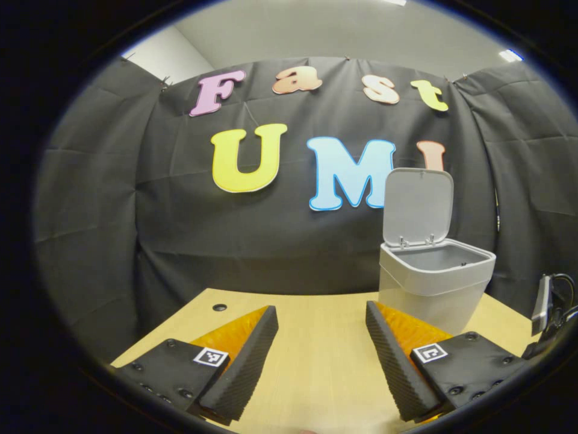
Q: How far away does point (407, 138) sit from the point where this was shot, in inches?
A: 30.3 inches.
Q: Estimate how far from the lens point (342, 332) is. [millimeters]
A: 498 millimeters.
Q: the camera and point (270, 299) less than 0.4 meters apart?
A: No.
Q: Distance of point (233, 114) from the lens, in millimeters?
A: 864 millimeters.
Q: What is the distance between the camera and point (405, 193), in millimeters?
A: 418 millimeters.
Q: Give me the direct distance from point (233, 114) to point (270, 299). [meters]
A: 1.051 meters.
